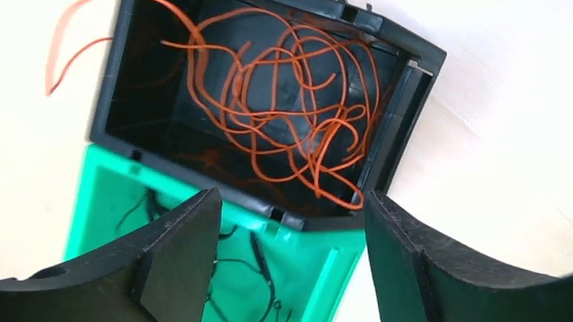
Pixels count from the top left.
Prompt: Fingertips to the black bin located at (117, 76), what's the distance?
Response: 14.8 centimetres.

Prompt: Find the left/right offset of the green bin located at (313, 310) relative to the tips of the gripper.
Response: 1.1 centimetres to the right.

Prompt: Along the viewing direction, how far away is the green bin located at (313, 310)?
Response: 26.7 centimetres.

